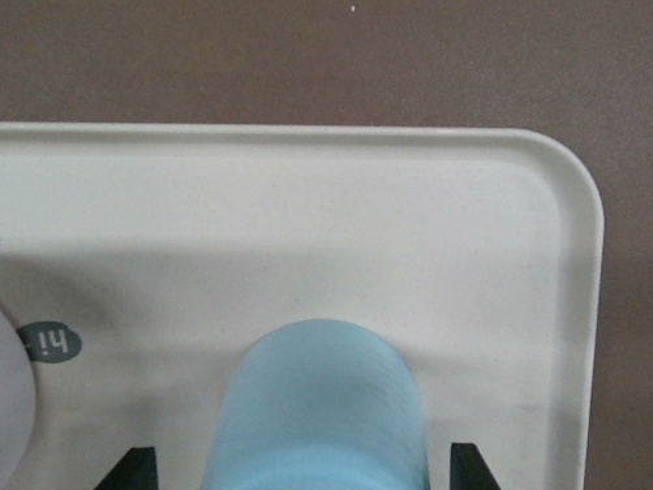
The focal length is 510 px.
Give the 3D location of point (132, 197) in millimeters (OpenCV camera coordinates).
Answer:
(-69, -17, 183)

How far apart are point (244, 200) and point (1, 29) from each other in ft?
0.335

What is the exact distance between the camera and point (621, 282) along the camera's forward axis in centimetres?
18.7

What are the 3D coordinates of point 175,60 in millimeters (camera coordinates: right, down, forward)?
(-53, -65, 181)

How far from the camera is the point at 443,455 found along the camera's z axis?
0.624ft

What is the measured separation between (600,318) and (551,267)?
29mm

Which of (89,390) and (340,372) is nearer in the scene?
(340,372)

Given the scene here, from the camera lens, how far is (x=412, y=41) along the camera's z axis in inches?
7.08

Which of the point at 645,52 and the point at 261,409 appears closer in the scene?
the point at 261,409

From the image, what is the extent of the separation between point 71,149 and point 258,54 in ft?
0.245

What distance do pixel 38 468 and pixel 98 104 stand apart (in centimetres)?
13.8

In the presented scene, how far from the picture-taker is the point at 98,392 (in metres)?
0.188

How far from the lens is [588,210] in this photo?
0.180m

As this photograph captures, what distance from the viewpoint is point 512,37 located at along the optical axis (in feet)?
0.590

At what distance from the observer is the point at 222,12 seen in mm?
179

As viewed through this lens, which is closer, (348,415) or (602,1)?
(348,415)

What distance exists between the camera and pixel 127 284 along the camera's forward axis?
0.185 m
